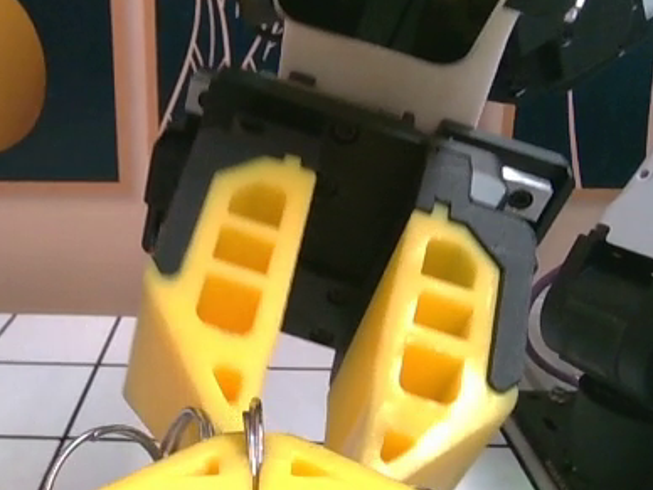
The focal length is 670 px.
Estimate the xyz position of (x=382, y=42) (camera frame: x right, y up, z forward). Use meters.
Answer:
(0.011, 0.041, 0.137)

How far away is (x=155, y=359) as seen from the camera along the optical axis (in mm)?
118

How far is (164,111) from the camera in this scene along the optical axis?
2.106 ft

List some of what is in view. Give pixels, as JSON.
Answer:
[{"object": "keyring", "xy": [253, 436]}]

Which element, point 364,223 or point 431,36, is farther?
point 364,223

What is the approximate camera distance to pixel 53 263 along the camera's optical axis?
2.217 ft

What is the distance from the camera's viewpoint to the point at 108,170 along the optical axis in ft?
2.145

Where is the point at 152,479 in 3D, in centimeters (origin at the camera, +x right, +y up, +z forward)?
(-2.0, -2.7, 7.7)

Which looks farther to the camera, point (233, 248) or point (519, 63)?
point (519, 63)

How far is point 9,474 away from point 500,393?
1.226 ft

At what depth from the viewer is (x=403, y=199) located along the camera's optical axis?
6.28 inches

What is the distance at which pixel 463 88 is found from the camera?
160mm

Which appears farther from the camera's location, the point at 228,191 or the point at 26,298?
the point at 26,298

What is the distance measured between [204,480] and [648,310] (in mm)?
326

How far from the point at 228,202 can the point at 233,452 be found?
5.7cm

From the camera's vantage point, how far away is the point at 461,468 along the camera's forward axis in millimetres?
122

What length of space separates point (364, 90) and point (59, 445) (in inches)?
14.36

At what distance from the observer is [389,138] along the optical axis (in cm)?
15.2
